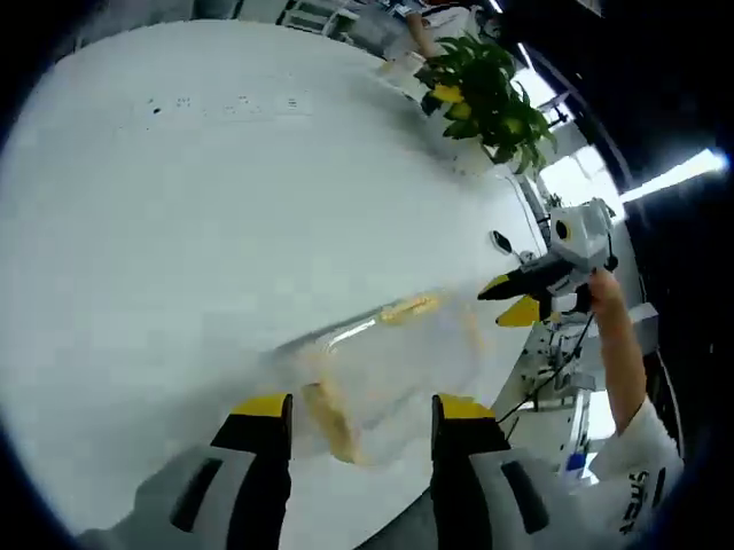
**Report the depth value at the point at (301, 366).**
around 0.20 metres

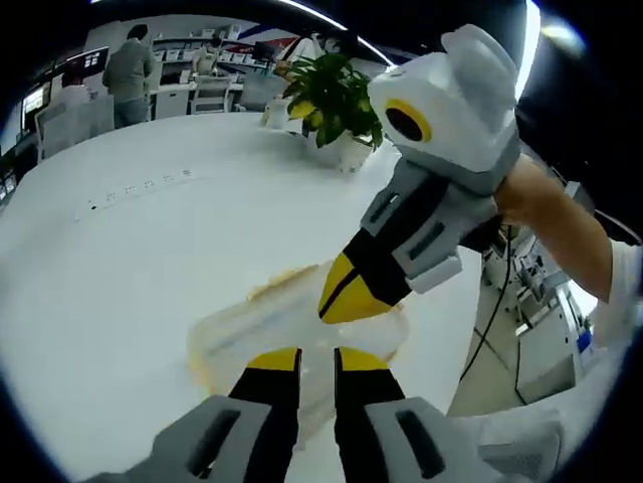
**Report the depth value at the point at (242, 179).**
around 0.39 metres

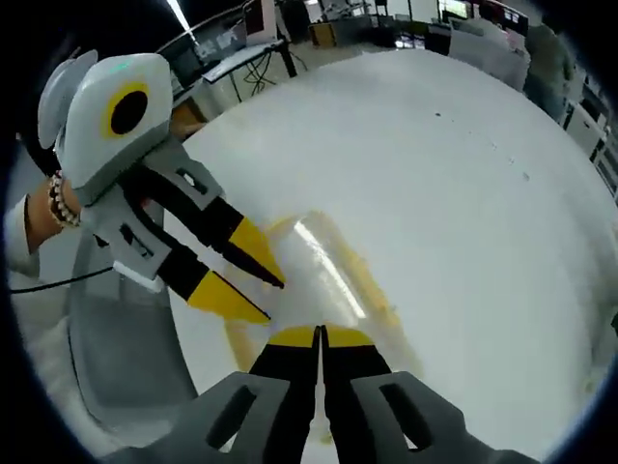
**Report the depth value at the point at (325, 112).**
around 0.37 metres

